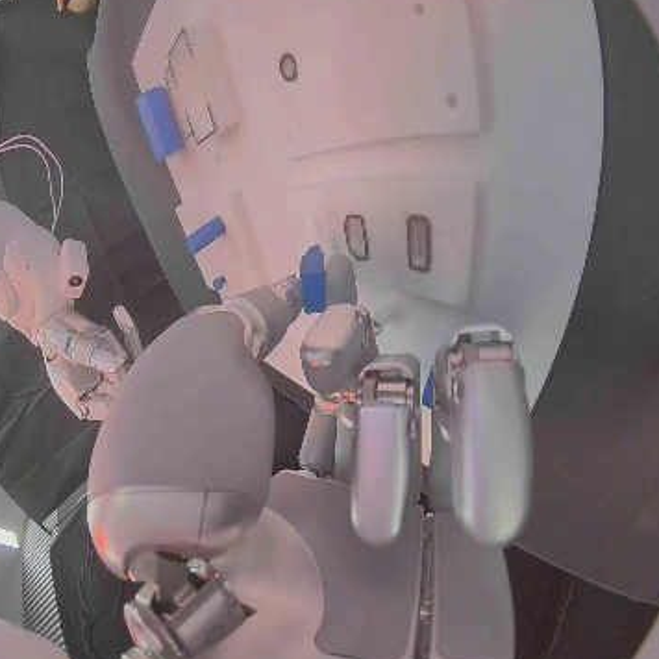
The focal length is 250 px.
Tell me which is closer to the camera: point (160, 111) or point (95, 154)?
point (160, 111)

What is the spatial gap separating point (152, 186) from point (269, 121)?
0.361m

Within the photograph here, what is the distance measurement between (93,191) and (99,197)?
0.029 metres

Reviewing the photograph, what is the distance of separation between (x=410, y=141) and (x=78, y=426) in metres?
1.371

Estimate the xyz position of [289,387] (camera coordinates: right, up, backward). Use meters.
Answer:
(-0.067, -0.080, -0.422)

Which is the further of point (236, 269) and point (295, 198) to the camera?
point (236, 269)

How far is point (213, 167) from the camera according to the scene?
196 mm

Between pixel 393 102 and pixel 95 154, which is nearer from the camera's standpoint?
pixel 393 102

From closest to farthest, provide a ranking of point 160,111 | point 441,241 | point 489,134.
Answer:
point 489,134, point 441,241, point 160,111

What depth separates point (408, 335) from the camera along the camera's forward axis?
16.6 cm

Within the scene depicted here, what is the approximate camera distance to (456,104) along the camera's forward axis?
74 mm

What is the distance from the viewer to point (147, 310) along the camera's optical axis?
3.177 ft

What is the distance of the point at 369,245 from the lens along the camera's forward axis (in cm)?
13.8

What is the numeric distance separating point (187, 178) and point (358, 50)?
0.766 feet

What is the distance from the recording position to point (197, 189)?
233 millimetres

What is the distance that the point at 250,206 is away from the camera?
19.4 centimetres

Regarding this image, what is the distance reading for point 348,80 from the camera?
9.2cm

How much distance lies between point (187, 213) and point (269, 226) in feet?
0.491

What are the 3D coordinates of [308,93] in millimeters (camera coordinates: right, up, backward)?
(-8, 95, -106)

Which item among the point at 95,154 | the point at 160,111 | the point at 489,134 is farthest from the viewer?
the point at 95,154

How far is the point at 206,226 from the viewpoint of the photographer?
20.3cm

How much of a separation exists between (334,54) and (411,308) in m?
0.117

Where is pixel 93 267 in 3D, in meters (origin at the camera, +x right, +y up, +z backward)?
(-0.918, 0.203, -0.697)
